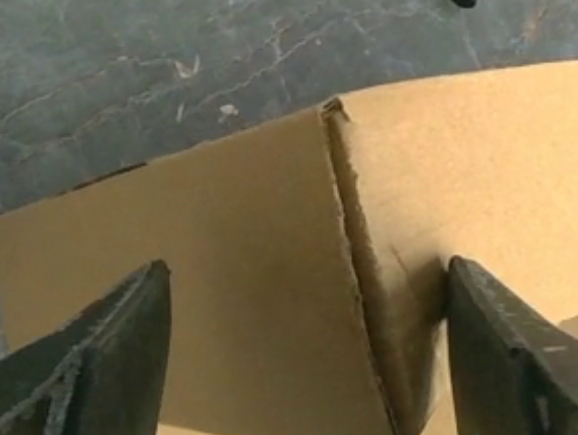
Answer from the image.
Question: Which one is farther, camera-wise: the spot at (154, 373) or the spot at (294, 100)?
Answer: The spot at (294, 100).

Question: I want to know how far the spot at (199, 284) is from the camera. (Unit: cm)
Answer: 17.1 centimeters.

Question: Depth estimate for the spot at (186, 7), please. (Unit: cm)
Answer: 32.3 centimeters.

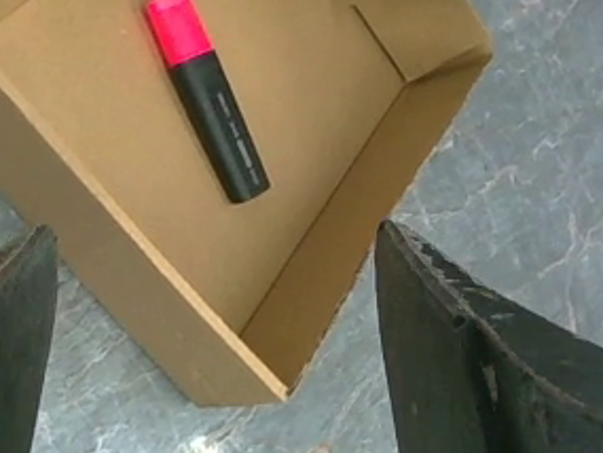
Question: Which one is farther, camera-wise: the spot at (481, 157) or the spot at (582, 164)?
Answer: The spot at (582, 164).

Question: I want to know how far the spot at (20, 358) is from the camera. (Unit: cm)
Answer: 12.2 centimeters.

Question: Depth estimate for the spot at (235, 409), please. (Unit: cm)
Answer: 38.5 centimeters.

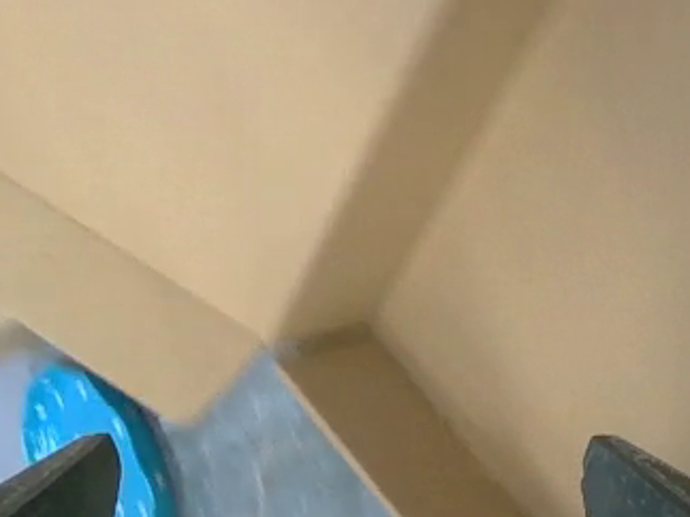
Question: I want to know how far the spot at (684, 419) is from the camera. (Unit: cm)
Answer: 32.0 centimeters.

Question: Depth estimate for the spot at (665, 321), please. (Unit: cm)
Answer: 32.1 centimeters.

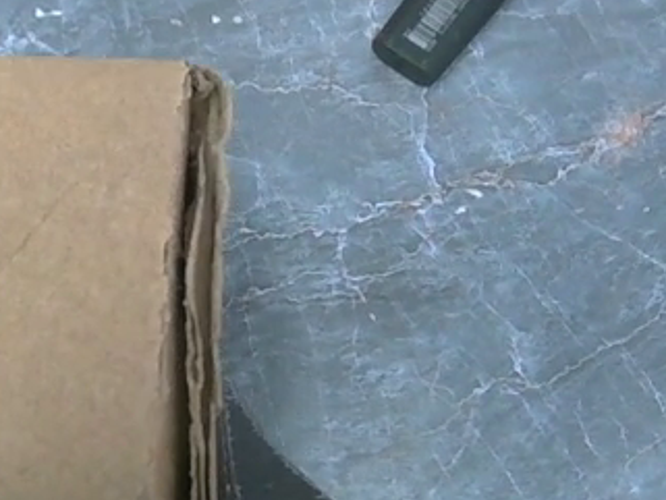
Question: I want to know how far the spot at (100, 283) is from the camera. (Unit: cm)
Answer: 8.7 centimeters.

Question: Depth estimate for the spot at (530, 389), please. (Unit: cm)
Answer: 24.6 centimeters.

